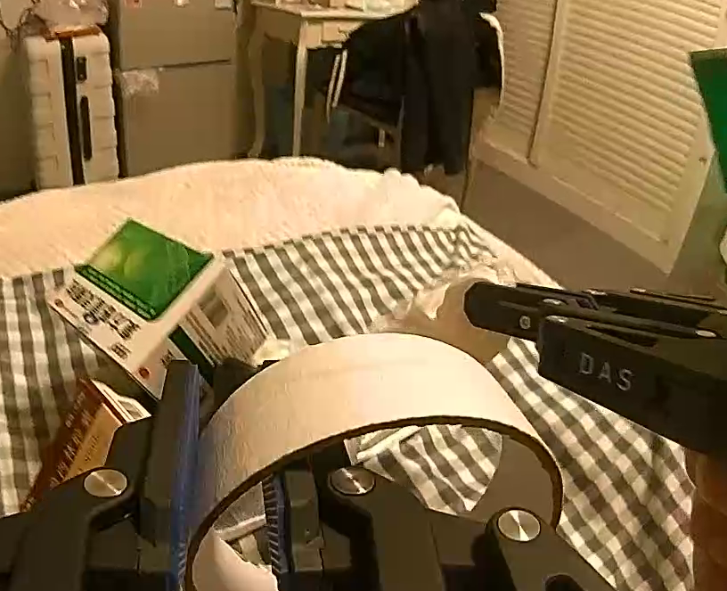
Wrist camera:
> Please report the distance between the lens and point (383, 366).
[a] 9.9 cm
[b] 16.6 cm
a
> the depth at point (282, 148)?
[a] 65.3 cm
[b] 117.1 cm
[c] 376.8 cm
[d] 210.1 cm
d
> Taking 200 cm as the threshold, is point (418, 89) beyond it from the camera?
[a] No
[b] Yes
a
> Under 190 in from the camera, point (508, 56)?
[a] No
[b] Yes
b
